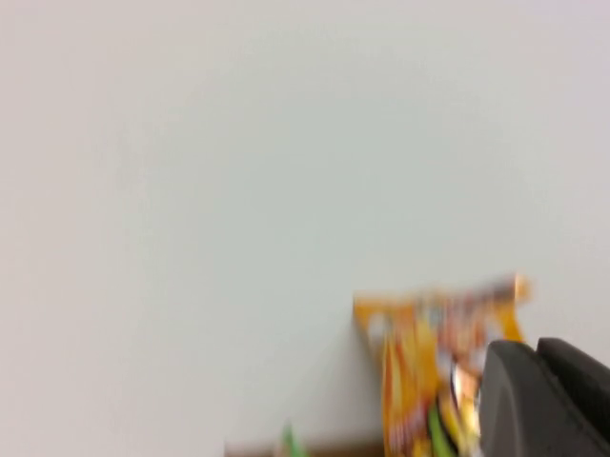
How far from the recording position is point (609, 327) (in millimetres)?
623

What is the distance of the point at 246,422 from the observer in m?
0.59

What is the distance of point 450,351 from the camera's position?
1.567 ft

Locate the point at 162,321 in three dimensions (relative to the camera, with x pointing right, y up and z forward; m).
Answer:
(-0.142, -0.088, 0.588)

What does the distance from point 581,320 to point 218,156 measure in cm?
42.2

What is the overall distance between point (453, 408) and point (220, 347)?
9.74 inches

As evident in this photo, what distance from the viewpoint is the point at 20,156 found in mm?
582

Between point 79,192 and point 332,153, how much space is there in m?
0.26

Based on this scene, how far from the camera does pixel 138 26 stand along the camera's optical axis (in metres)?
0.59

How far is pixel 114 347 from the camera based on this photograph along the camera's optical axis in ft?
1.91

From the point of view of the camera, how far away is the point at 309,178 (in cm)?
60.5

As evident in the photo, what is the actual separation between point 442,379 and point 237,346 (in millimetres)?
220

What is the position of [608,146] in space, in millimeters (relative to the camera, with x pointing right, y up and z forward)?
(330, 97, 624)

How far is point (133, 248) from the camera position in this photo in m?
0.59

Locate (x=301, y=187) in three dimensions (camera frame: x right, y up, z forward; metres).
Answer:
(0.000, 0.051, 0.604)

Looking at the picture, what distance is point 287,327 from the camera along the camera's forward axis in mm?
598

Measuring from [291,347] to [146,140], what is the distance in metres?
0.26

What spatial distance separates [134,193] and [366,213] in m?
0.24
